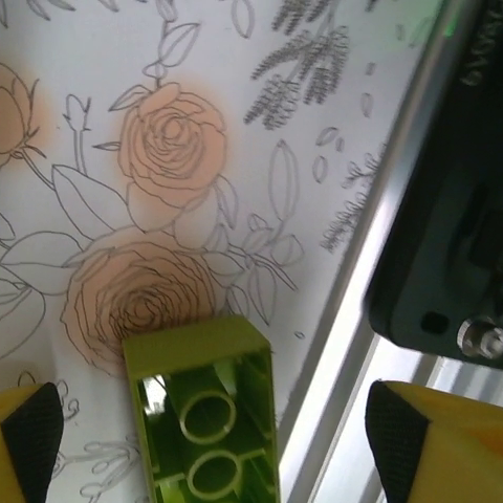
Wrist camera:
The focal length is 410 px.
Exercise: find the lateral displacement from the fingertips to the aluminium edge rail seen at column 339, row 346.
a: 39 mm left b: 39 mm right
b
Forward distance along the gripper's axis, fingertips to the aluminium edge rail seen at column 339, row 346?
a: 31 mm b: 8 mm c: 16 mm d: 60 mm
a
